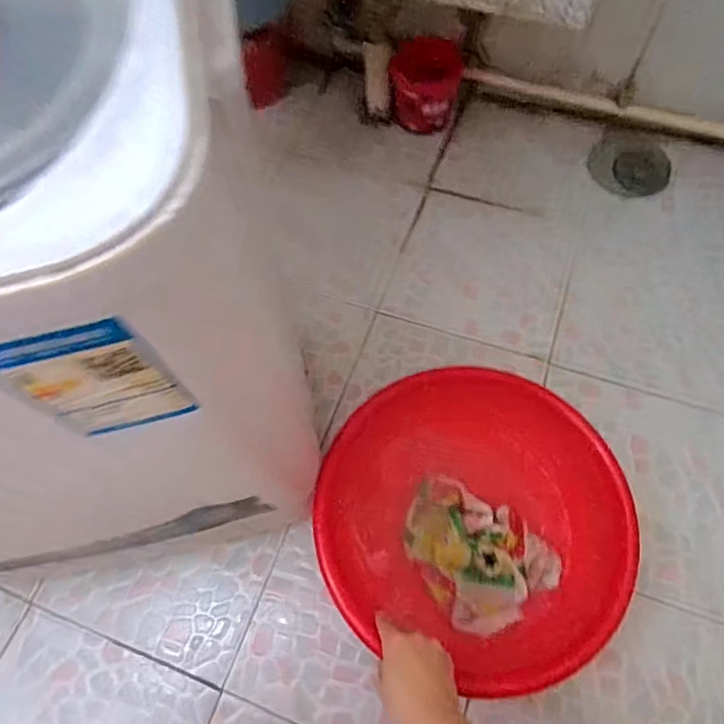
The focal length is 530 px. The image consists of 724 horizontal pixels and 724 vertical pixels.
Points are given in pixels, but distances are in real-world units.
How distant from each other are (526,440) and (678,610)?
286mm

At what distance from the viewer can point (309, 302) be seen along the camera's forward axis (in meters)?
0.880

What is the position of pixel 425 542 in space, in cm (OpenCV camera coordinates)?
(8.7, 24.5, 71.4)

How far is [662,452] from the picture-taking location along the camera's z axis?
2.526 feet

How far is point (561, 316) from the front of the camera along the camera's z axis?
886 mm

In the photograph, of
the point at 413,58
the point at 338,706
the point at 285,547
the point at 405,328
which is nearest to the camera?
the point at 338,706

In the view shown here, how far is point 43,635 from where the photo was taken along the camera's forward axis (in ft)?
2.275

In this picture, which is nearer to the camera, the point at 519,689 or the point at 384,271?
the point at 519,689

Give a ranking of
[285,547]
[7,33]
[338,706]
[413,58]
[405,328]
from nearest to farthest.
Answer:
1. [7,33]
2. [338,706]
3. [285,547]
4. [405,328]
5. [413,58]

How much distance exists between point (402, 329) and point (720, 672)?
0.626 metres

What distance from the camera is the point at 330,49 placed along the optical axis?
1013mm

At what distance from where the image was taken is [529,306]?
0.887m

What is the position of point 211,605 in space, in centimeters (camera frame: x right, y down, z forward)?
(-20.1, 32.5, 70.5)

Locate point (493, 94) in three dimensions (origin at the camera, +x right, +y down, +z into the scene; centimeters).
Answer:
(25.9, -52.5, 103.5)

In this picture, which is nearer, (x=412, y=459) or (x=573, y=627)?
(x=573, y=627)

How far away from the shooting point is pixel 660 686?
65.6 cm

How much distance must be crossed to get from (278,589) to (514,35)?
102.9 cm

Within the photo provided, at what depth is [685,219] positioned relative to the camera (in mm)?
951

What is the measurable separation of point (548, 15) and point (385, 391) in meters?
0.453

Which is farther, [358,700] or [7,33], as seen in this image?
[358,700]

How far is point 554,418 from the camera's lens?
70.1cm

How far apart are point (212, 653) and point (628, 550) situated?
1.738 feet

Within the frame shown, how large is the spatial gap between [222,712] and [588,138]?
3.653 ft
